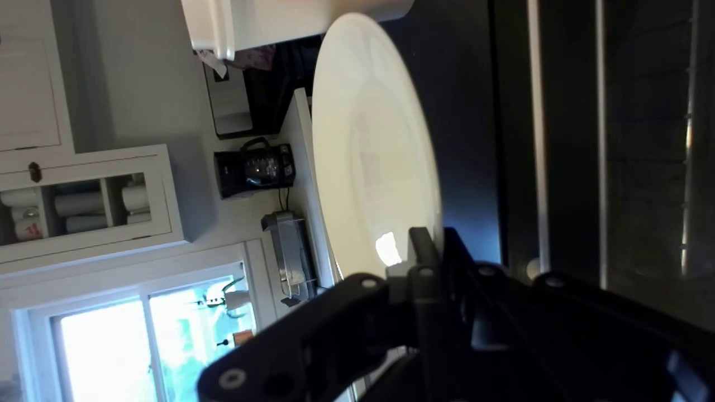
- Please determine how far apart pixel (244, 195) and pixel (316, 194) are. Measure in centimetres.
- about 50.6 centimetres
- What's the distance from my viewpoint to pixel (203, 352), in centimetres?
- about 190.4 centimetres
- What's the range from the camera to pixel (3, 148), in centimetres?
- about 153.4 centimetres
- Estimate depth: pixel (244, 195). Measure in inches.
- about 71.0 inches
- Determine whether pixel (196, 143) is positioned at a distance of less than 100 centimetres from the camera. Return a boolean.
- false
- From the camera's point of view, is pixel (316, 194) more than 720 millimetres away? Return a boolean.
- true
